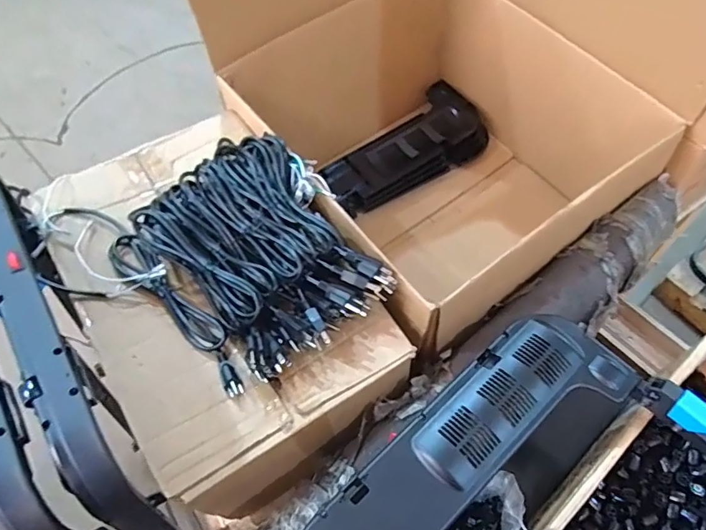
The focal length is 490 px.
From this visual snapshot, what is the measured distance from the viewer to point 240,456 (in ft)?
1.84

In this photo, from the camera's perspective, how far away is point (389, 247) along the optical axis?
3.242ft

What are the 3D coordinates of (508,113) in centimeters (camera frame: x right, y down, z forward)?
(33.6, -31.5, 108.5)

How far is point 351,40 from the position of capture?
3.369ft

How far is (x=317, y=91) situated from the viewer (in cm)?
104.7

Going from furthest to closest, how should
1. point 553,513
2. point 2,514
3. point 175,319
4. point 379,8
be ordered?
point 379,8, point 175,319, point 553,513, point 2,514

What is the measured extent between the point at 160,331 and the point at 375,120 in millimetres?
700

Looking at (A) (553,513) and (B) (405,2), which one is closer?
(A) (553,513)

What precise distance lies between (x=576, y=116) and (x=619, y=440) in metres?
0.63

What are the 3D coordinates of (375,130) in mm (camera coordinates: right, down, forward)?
(56, -294, 1158)

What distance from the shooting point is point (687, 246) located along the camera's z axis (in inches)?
63.93

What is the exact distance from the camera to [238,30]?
2.889 feet

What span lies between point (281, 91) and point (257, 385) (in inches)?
23.88

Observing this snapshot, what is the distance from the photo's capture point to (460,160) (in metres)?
1.08

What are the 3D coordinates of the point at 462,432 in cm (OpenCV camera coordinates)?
(13.1, 20.1, 55.5)

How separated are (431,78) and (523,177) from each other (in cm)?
31.2

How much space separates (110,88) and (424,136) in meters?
1.76

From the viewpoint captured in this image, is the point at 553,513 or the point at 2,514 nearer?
the point at 2,514

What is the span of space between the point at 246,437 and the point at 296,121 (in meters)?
0.68

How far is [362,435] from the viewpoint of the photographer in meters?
0.63

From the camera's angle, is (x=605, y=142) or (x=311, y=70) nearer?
(x=605, y=142)

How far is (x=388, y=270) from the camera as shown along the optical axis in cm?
62.7

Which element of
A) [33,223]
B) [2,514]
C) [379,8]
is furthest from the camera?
[379,8]
